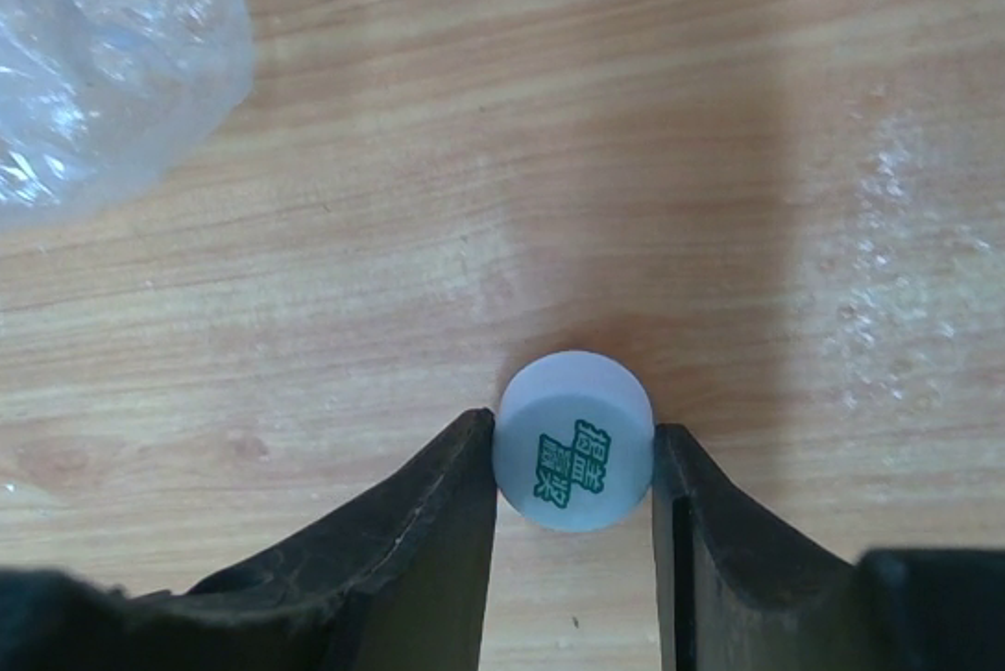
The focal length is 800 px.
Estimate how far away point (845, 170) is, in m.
0.135
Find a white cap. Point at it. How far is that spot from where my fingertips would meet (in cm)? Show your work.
Where the fingertips would meet: pixel (573, 432), depth ≈ 14.9 cm
White cap: pixel (571, 431), depth ≈ 13.3 cm
Ahead = object depth − fingertip depth = 13.3 − 14.9 = -1.6 cm
Right of the fingertips ≈ 0.0 cm
Down from the fingertips ≈ -0.2 cm
Straight-line distance = √(ahead² + right² + down²) = √((-1.6)² + 0.0² + (-0.2)²) = 1.6 cm
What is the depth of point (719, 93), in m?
0.135
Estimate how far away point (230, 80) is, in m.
0.128
